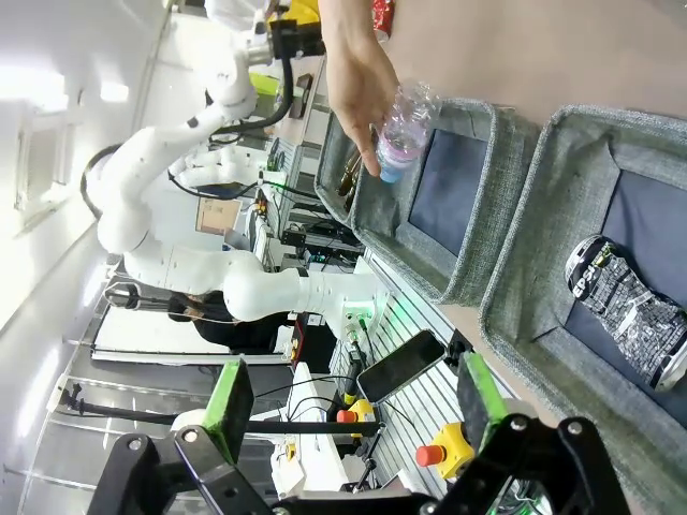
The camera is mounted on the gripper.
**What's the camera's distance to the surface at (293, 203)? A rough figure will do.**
91 inches.

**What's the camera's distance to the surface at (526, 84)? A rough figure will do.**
16 inches.

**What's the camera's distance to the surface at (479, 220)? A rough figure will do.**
14 inches.

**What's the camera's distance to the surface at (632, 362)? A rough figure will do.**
9 inches.

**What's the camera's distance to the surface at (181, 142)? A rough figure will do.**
28 inches.

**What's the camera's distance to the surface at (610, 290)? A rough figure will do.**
10 inches.

